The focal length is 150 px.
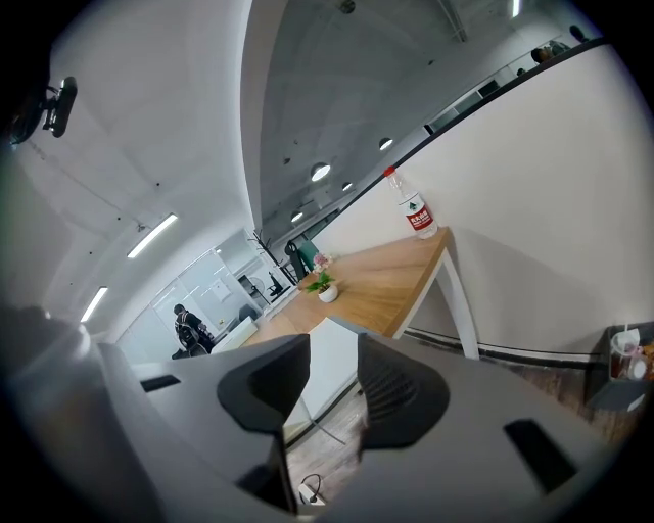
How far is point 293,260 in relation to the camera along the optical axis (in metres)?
2.04

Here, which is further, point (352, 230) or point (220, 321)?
point (220, 321)

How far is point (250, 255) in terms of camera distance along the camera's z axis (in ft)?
13.20

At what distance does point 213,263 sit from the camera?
321.3cm

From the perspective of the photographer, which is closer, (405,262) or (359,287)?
(405,262)

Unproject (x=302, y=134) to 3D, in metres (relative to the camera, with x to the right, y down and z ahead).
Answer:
(-0.623, -2.862, 2.913)

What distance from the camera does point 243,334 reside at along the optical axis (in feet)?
2.29

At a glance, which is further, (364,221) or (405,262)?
(364,221)

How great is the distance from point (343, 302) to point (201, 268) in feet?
13.41

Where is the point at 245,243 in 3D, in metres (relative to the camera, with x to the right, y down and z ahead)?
(-2.306, -0.457, 3.897)

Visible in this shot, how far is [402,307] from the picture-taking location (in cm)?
25.8

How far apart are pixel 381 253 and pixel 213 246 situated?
3990 mm

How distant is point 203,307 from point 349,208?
157.38 inches

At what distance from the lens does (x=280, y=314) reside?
73.1cm

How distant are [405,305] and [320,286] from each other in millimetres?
268

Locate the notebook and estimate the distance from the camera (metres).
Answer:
(330, 351), 0.261 metres

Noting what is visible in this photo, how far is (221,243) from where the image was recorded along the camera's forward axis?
325.3 centimetres

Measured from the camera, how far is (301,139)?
9.995ft
